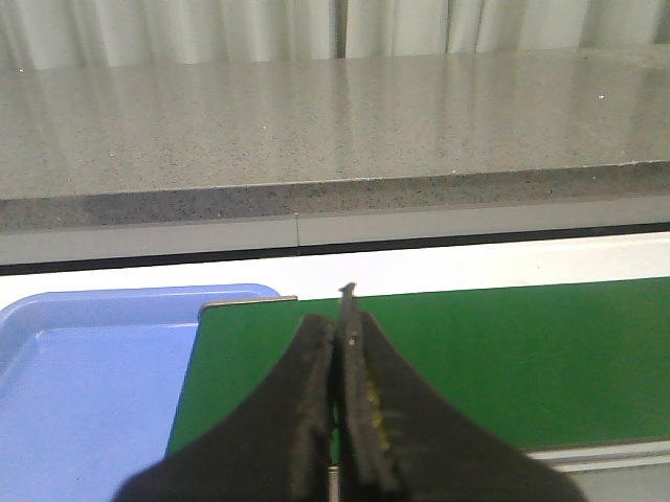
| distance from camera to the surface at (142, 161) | 61.6 centimetres |
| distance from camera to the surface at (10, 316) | 46.8 centimetres |
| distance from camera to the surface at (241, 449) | 6.5 centimetres |
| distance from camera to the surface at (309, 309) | 40.9 centimetres |
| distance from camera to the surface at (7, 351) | 45.2 centimetres |
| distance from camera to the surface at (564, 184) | 57.0 centimetres |
